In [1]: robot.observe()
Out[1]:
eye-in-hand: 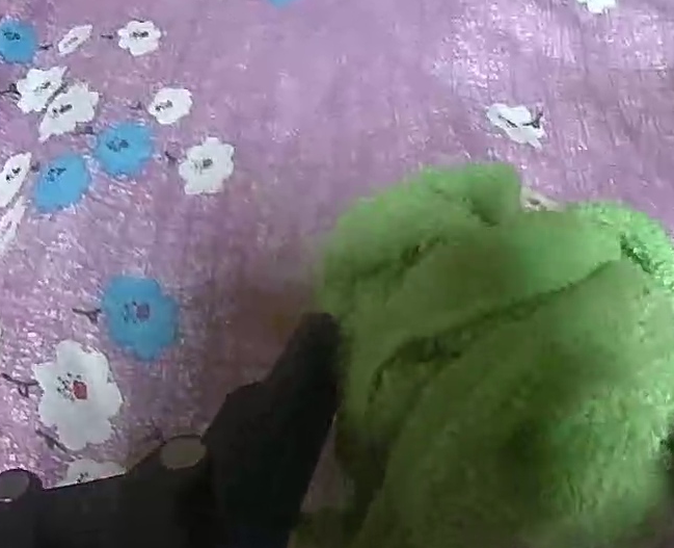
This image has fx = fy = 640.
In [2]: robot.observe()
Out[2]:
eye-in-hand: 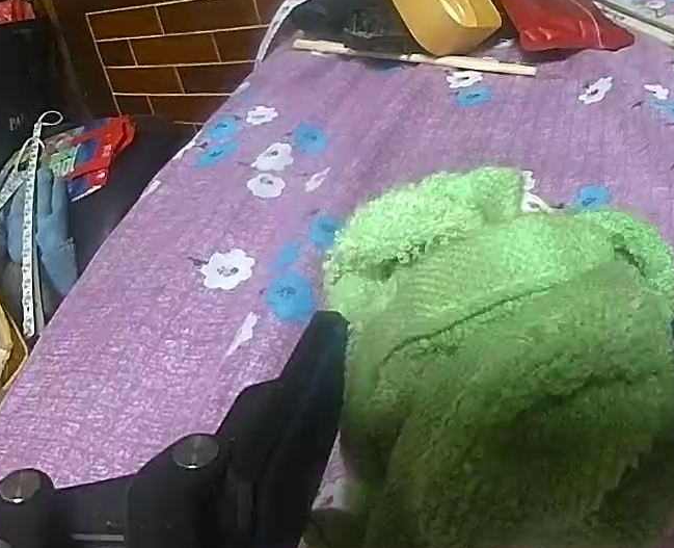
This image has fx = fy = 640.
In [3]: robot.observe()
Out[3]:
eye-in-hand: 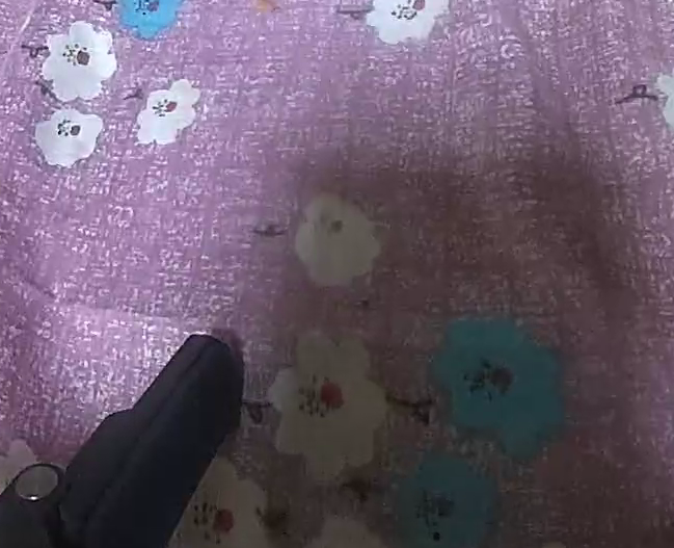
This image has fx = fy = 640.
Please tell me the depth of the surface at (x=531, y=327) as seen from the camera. 0.116 m
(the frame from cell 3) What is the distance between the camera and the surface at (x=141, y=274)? 0.140 m
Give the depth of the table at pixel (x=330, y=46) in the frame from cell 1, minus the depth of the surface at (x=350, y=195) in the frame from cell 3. 0.081 m
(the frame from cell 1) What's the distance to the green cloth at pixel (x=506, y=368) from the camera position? 0.084 m
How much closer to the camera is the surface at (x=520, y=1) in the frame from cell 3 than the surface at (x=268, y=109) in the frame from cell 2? 0.248 m
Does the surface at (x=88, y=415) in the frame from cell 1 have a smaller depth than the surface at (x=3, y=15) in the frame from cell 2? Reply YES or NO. YES
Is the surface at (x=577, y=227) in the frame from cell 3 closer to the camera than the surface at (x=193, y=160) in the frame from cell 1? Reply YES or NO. YES
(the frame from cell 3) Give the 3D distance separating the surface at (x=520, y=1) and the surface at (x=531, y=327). 0.086 m
